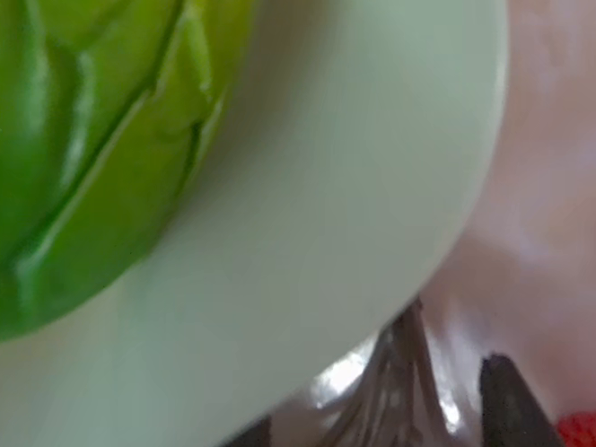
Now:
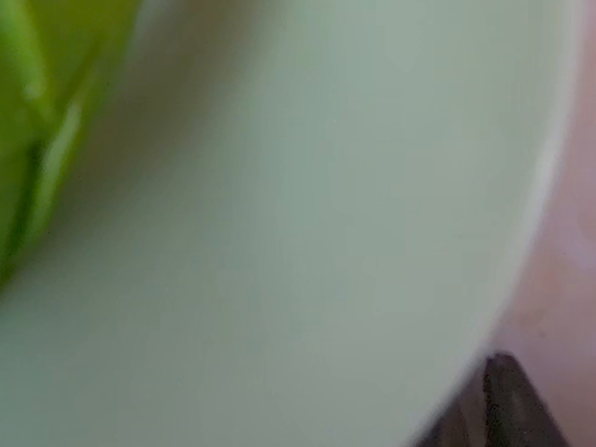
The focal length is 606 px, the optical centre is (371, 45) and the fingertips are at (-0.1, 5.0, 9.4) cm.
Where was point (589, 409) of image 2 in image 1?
[535, 372]
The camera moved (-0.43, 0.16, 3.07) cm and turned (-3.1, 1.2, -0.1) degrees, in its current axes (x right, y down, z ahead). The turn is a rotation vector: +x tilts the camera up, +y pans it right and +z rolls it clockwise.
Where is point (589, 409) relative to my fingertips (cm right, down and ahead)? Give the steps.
Same point in image 1: (535, 372)
Lens distortion: small
Without the rotation = (535, 372) rotated by (3.1, -1.2, 0.1) degrees = (517, 329)
Parallax in y = 329 − 409 = -80 px
Pixels from centre = 329 − 45 = 284 px
Depth = (focal length × move down − pixels from centre × move ahead) ÷ parallax = (606 × 0.16 − 284 × 3.07) ÷ (-80) = (96.96 − 871.88) ÷ (-80) = -774.92 ÷ (-80) = 9.7 cm
Right of the camera ≈ 3.5 cm
Down from the camera ≈ 5.5 cm
Offset = (right, down, depth) − fingertips = (3.5, 5.5, 9.7) − (-0.1, 5.0, 9.4) = (3.6, 0.5, 0.3) cm
Between the fingers? maybe
